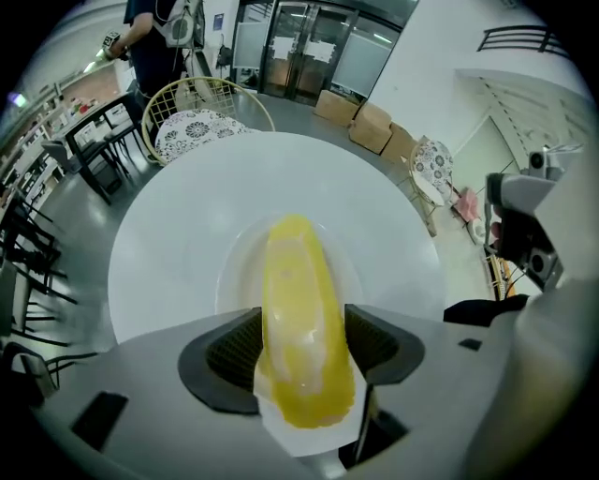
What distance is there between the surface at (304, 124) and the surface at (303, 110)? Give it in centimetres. 82.0 cm
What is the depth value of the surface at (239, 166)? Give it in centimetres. 20.9 cm
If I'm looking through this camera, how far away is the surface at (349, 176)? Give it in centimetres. 26.2 cm
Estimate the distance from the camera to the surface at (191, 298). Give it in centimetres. 11.4 cm
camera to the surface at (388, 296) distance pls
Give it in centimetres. 17.8 cm
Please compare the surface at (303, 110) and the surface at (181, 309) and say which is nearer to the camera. the surface at (181, 309)
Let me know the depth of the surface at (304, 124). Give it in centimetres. 208.1 cm
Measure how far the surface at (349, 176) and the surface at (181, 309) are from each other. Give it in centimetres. 33.0 cm
